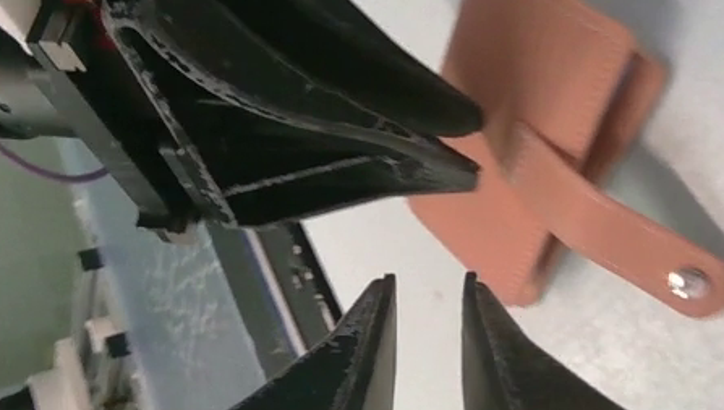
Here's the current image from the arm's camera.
1. camera distance: the spot at (559, 170) less than the spot at (200, 57)? (Y/N)
N
2. Can you estimate how far the spot at (387, 41) is from the spot at (327, 36) (mm)?
20 millimetres
3. Where along the depth axis is the spot at (588, 158), counting from the camera (mm)?
The spot at (588, 158) sits about 210 millimetres away.
4. Camera distance of the spot at (656, 65) (mm)?
Approximately 190 millimetres.
5. Tell me the distance between the camera and the spot at (690, 344). Use mm.
The spot at (690, 344) sits about 198 millimetres away.
